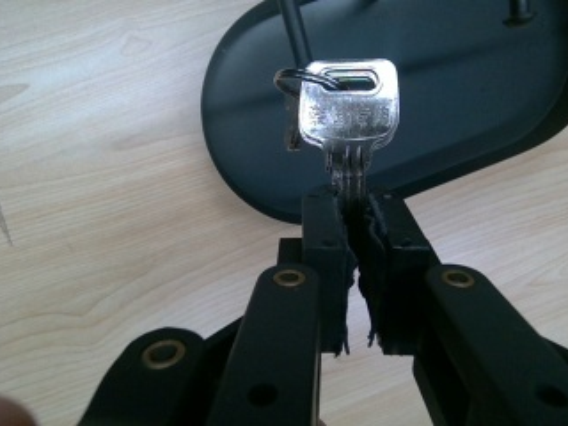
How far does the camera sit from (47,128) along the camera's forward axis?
0.880 ft

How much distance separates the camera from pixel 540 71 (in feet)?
0.960

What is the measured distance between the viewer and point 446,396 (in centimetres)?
6.7

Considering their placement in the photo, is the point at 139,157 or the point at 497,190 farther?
the point at 497,190

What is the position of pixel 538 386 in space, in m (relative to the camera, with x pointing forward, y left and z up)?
(0.048, -0.033, -0.023)

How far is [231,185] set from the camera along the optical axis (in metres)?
0.280

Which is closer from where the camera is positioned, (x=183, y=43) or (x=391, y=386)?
(x=183, y=43)

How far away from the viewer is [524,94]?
295 mm

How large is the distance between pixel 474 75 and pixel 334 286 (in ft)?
0.908

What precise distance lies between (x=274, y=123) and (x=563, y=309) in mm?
319

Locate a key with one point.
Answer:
(348, 114)

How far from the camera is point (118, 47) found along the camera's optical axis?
10.30 inches

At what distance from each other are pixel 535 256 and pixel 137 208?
0.336 metres

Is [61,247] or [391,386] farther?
[391,386]

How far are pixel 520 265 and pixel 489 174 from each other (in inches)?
3.60

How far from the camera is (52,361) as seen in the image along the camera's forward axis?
0.303 meters

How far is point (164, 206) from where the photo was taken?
11.28 inches

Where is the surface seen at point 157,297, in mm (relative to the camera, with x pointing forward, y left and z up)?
(300, 96, -65)
